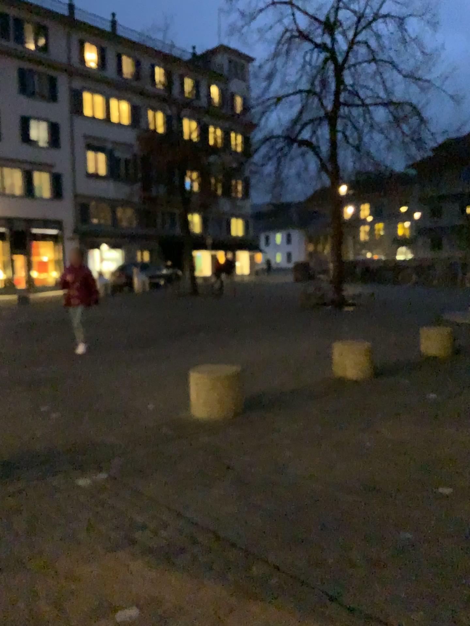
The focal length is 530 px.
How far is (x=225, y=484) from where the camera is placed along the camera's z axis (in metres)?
3.31

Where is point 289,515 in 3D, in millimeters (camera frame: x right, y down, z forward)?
(301, 1152, 2881)

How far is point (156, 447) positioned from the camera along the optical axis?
3.98 metres

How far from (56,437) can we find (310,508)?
220 centimetres

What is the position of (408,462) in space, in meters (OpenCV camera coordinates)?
(1.22, 1.09, 3.67)

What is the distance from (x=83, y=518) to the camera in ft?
9.29

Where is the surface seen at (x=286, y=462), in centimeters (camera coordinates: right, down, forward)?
(37, 110, 369)

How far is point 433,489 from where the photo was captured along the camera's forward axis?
3.23m

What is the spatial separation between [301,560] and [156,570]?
67 cm

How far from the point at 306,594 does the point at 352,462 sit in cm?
159

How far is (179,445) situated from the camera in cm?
404

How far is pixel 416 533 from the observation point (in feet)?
8.87

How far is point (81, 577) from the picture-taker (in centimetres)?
229

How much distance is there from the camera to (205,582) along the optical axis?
2.25m

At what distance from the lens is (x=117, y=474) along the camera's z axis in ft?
11.3
